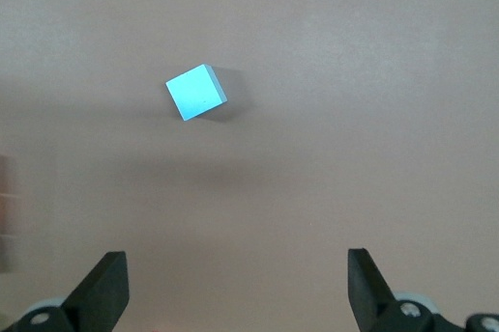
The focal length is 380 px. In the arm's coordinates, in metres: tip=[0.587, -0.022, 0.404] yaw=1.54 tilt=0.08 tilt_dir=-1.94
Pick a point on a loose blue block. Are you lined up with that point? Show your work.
Loose blue block: at (195, 93)
Going straight down, the gripper lands at: (273, 133)
Error right in the picture ≈ -0.102 m
Error up in the picture ≈ 0.063 m
Picture right, in the arm's axes = (cos(yaw), sin(yaw)) = (cos(1.54), sin(1.54)) = (0.031, 1.000)
Picture up, in the arm's axes = (-sin(yaw), cos(yaw)) = (-1.000, 0.031)
Move = error right × picture right + error up × picture up = -0.102 × (0.031, 1.000) + 0.063 × (-1.000, 0.031) = (-0.066, -0.100) m
Goal = tip + move = (0.587, -0.022) + (-0.066, -0.100) = (0.521, -0.122) m
Length of the move = √((-0.066)² + (-0.100)²) = 0.120 m
Lined up (within 0.02 m)? 0.120 ≥ 0.02, so no
